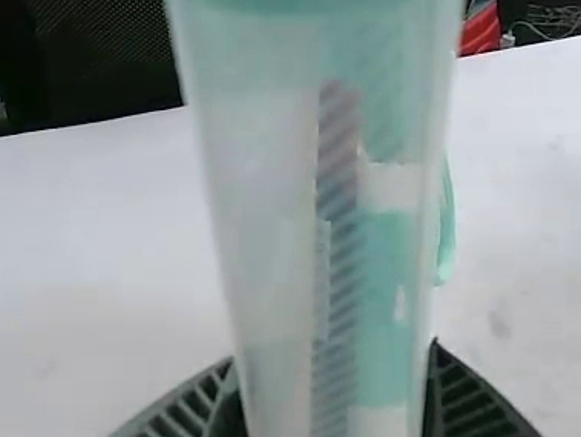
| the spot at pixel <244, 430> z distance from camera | 16.4cm |
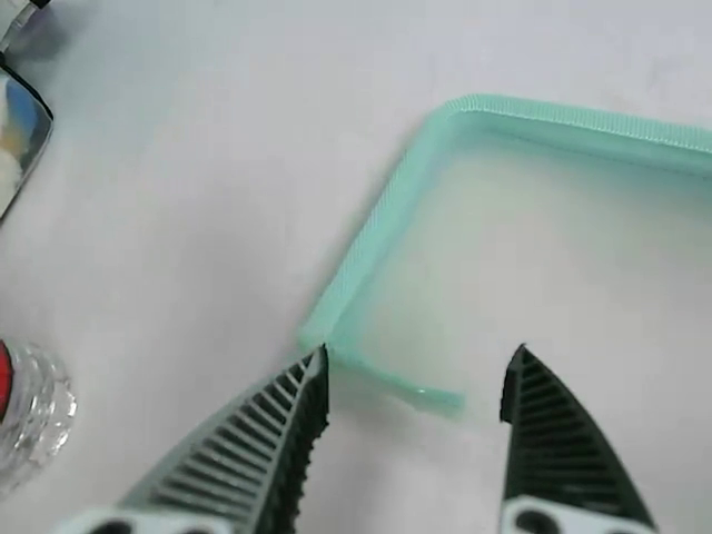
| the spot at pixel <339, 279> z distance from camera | 20.3cm |
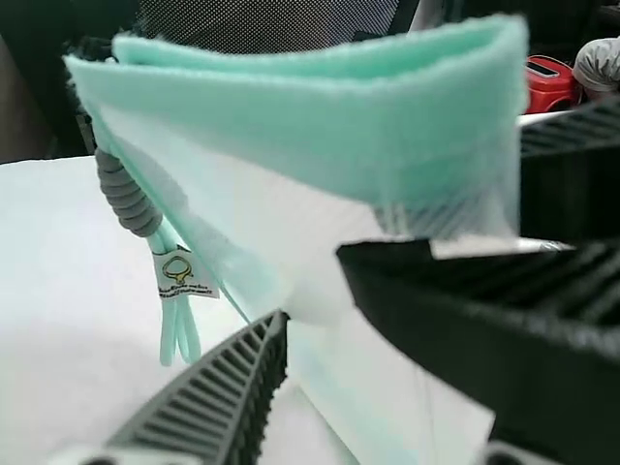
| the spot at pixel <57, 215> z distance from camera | 30.1cm |
